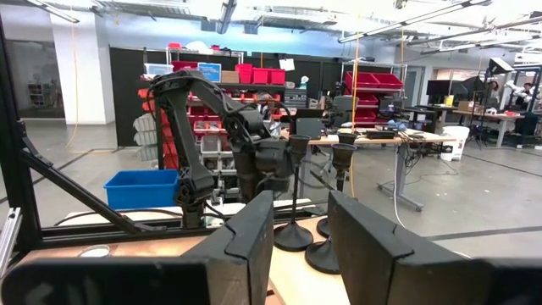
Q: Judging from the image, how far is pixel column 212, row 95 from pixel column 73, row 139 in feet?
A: 17.6
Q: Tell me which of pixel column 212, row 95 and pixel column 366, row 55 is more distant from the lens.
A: pixel column 366, row 55
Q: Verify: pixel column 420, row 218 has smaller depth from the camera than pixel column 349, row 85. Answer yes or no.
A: yes
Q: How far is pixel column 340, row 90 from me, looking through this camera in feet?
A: 16.9
